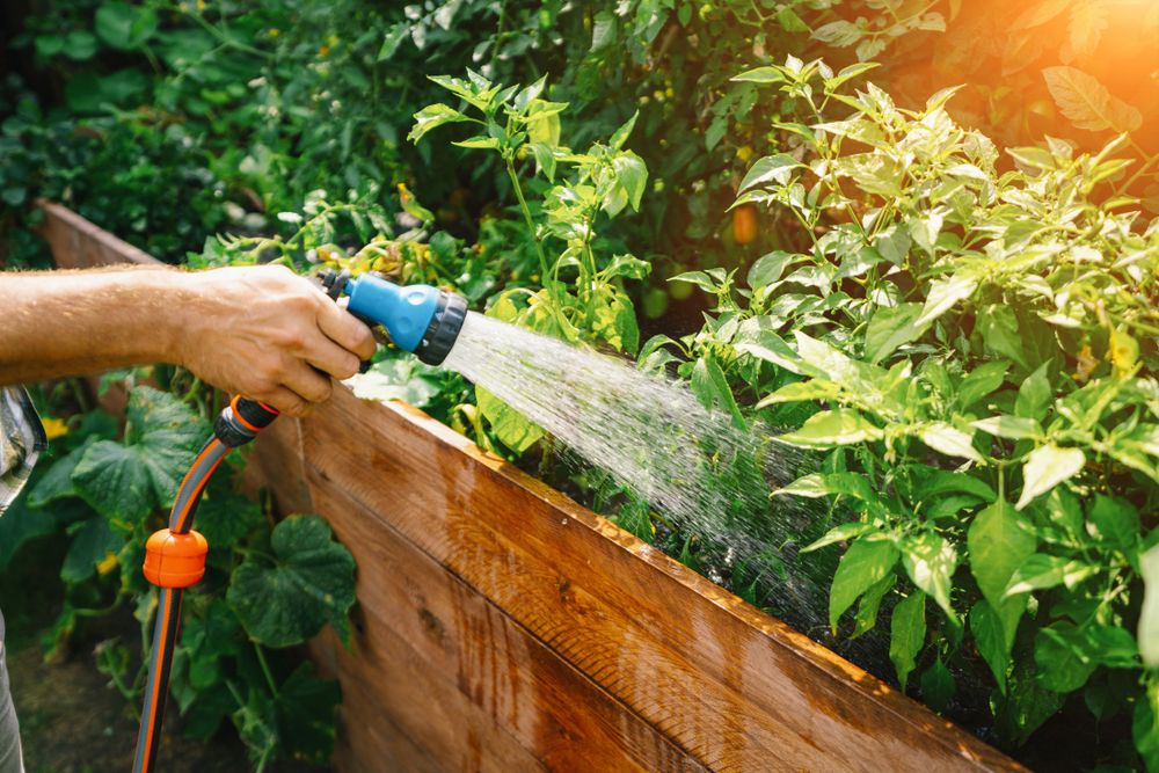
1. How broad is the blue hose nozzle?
5 centimetres
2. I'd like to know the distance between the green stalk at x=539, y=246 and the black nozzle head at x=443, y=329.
12 centimetres
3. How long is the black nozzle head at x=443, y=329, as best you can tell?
5 centimetres
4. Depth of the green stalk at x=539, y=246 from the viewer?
67 centimetres
